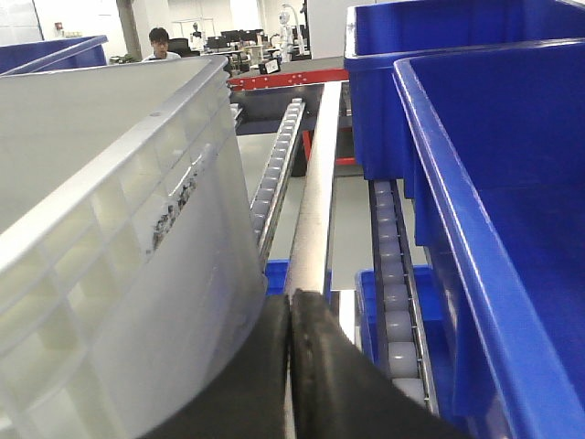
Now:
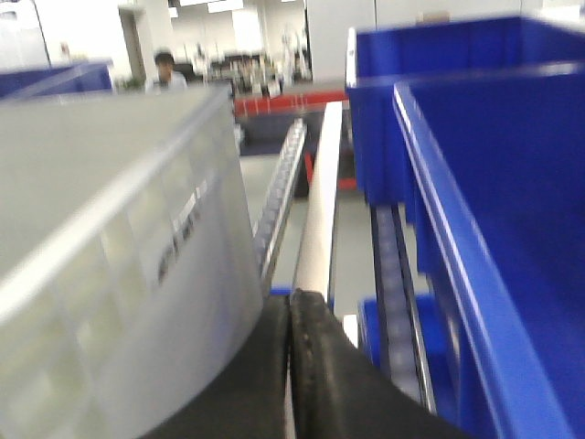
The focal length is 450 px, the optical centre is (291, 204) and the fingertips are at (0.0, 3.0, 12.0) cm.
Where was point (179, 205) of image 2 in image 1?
[174, 174]
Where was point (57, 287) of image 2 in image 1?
[47, 250]
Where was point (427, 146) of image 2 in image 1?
[428, 119]
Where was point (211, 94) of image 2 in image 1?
[207, 63]
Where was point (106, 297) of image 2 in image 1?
[99, 261]
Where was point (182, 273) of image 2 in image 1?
[177, 241]
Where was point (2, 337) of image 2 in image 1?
out of view
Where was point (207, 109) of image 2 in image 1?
[202, 78]
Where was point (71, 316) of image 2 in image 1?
[62, 279]
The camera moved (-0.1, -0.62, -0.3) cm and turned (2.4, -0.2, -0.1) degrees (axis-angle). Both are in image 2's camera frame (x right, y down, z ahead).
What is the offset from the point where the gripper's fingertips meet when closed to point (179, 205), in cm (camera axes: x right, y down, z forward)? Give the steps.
In image 1: (174, 174)
Lens distortion: small
Without the rotation = (174, 174) rotated by (-2.4, 0.2, 0.1) degrees = (176, 193)
Shift in y = 193 - 205 = -12 px
Pixels from centre = 193 - 204 = -11 px
Depth = (focal length × move down - pixels from centre × move ahead) / shift = (450 × (-0.62) - (-11) × (-0.3)) / (-12) = (-279 - 3.3) / (-12) = -282.3 / (-12) = 23.5 cm
Right of the camera = (x - centre x) × depth / focal length = (179 - 291) × 23.5 / 450 = -5.8 cm
Down from the camera = (y - centre y) × depth / focal length = (205 - 204) × 23.5 / 450 = 0.1 cm
Offset = (right, down, depth) - fingertips = (-5.8, 0.1, 23.5) - (0.0, 3.0, 12.0) = (-5.8, -2.9, 11.5) cm
Is that point where the fingertips would close? no
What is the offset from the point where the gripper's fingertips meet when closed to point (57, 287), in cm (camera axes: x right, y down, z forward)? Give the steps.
In image 1: (47, 250)
Lens distortion: small
Without the rotation = (47, 250) rotated by (-2.4, 0.2, 0.1) degrees = (48, 269)
Shift in y = 269 - 287 = -18 px
Pixels from centre = 269 - 204 = 65 px
Depth = (focal length × move down - pixels from centre × move ahead) / shift = (450 × (-0.62) - 65 × (-0.3)) / (-18) = (-279 - (-19.5)) / (-18) = -259.5 / (-18) = 14.4 cm
Right of the camera = (x - centre x) × depth / focal length = (57 - 291) × 14.4 / 450 = -7.5 cm
Down from the camera = (y - centre y) × depth / focal length = (287 - 204) × 14.4 / 450 = 2.7 cm
Offset = (right, down, depth) - fingertips = (-7.5, 2.7, 14.4) - (0.0, 3.0, 12.0) = (-7.5, -0.3, 2.4) cm
Is that point where the fingertips would close? no
